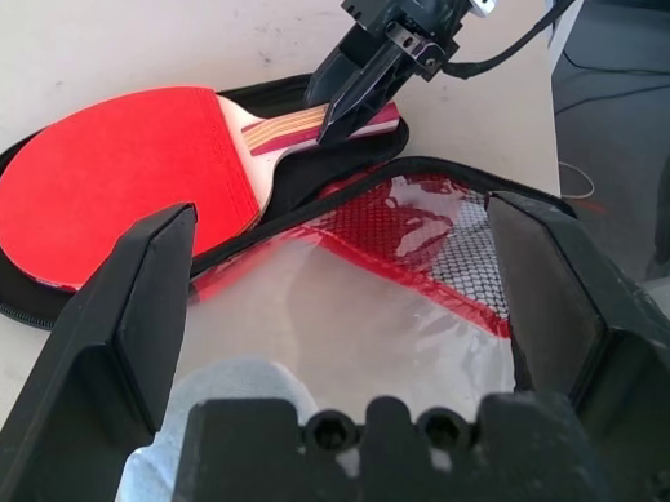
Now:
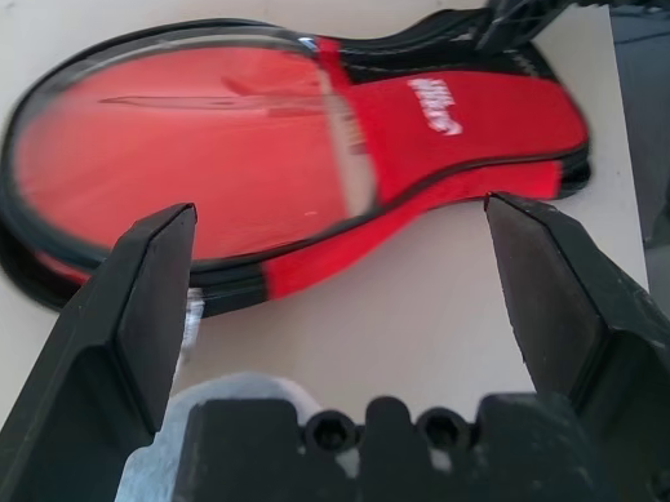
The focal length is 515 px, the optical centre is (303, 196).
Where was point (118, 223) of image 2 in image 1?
hidden
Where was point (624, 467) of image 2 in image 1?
on the gripper
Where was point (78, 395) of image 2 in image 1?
on the gripper
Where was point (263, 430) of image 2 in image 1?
on the gripper
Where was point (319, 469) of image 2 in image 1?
on the gripper
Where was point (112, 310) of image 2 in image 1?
on the gripper
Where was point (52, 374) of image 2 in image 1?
on the gripper
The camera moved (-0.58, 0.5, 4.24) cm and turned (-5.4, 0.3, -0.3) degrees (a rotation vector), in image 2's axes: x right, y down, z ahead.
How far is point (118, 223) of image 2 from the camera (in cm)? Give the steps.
In image 1: hidden, so can't triangulate
Depth by eye ≈ 22.1 cm
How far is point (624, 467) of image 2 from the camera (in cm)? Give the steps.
In image 1: it moves with the camera, so can't triangulate
Depth by eye ≈ 7.5 cm
